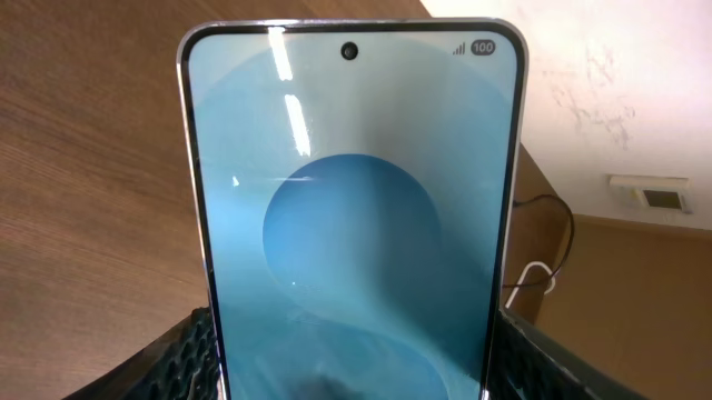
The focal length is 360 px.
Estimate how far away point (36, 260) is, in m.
0.295
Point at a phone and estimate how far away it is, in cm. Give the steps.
Pixel: (352, 115)
Opposite edges: (197, 210), (508, 209)
Span in the image = sqrt((508 - 197)^2 + (210 - 209)^2) = 311 px
Real span: about 7.2 cm
Distance = focal length * real span / span in the image = 360 * 7.2 / 311 = 8.3 cm
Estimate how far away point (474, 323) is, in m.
0.090
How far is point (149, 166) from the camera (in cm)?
33.9
